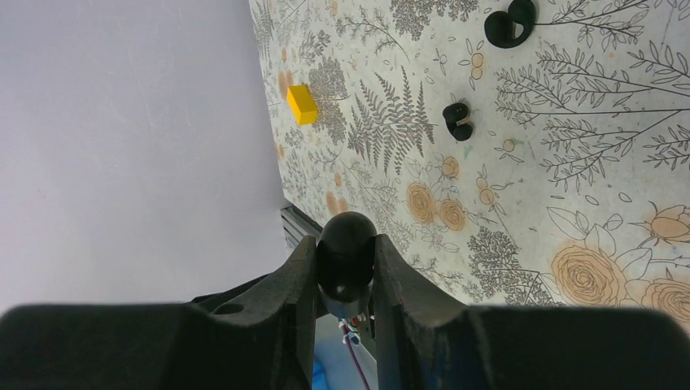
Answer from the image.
<question>Is the closest approach of the TCP's axis to the floral cloth at column 533, row 213 within 50 mm?</question>
<answer>no</answer>
<question>Fingertips to the black earbud at column 456, row 113, what's the distance?</question>
<answer>138 mm</answer>
<question>I need the distance from the fingertips to the yellow block at column 300, row 101.</question>
<answer>363 mm</answer>
